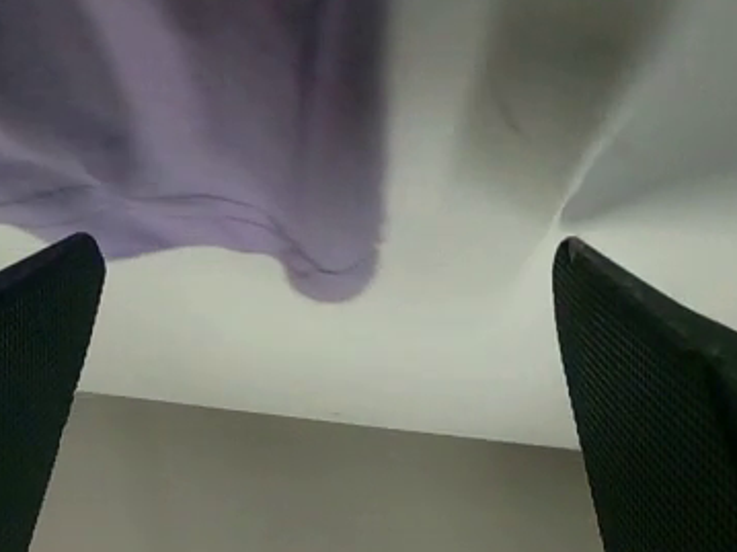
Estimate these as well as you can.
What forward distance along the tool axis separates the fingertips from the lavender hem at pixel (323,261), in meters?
0.017 meters.
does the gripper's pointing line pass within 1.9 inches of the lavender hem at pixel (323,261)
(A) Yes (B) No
(A)
